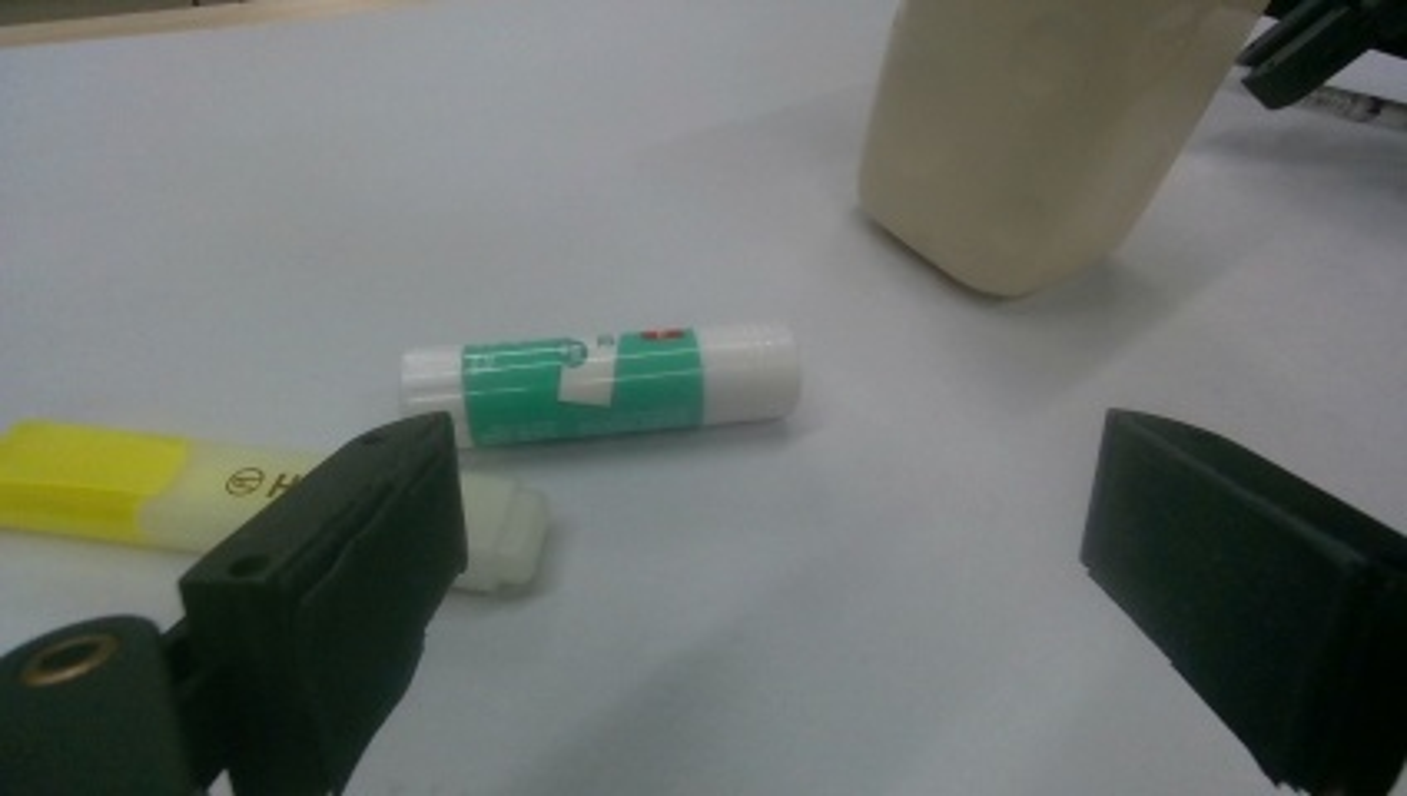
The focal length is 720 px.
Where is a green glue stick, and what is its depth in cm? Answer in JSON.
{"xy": [592, 386], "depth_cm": 17.3}
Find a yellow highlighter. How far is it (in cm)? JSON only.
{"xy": [154, 489], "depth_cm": 15.3}
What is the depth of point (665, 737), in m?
0.141
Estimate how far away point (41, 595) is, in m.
0.151
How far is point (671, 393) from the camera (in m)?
0.177
